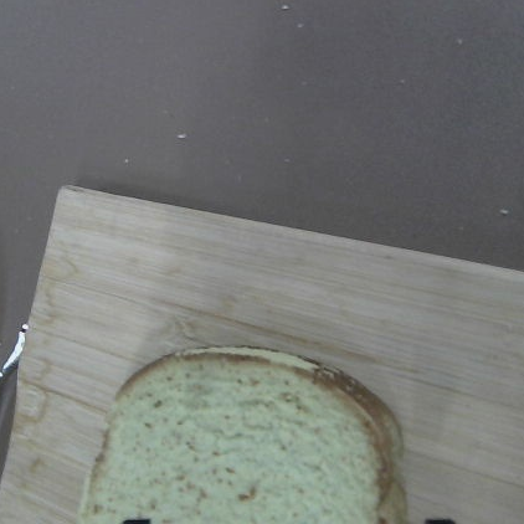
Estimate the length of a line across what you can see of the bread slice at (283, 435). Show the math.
Physical size ≈ 10.2 cm
Opposite edges: (106, 435), (399, 435)
Size in pixels = 399 - 106 = 293 px
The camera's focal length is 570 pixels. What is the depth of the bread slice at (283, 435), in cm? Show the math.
Distance from the camera = focal length * physical size / size in pixels = 570 * 10.2 / 293 = 19.8 cm
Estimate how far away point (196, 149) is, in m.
0.251
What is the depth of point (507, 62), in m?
0.210
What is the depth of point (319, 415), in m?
0.182
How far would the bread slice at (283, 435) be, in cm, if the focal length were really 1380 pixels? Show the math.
Distance from the camera = focal length * physical size / size in pixels = 1380 * 10.2 / 293 = 48.0 cm
